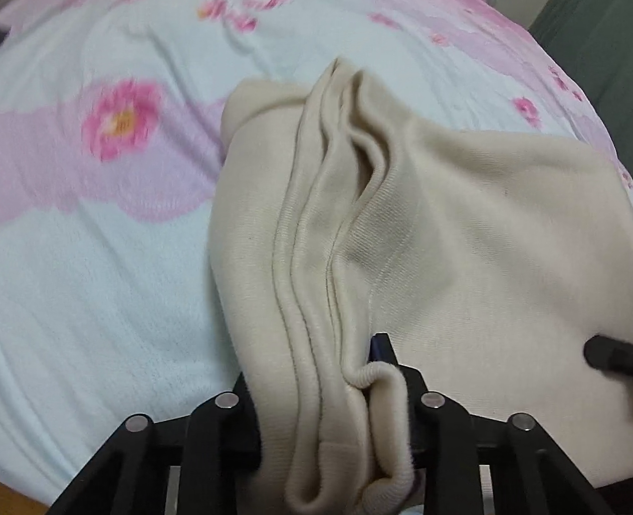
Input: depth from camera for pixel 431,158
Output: 0.177 m
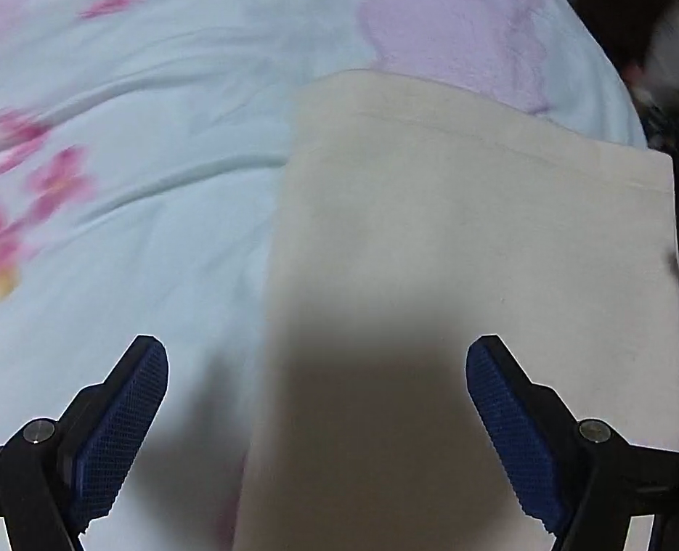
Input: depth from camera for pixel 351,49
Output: 0.219 m
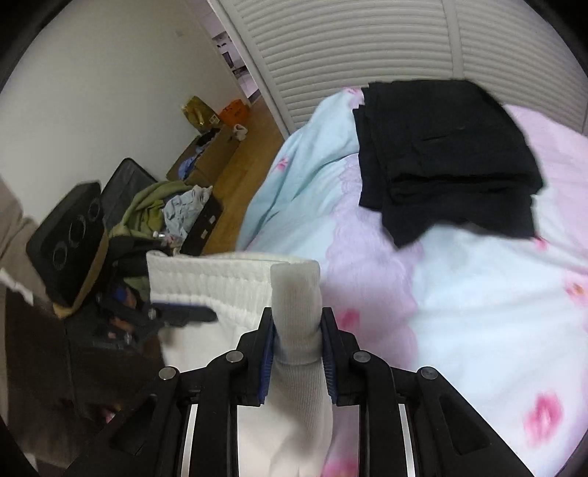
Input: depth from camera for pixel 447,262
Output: 0.223 m
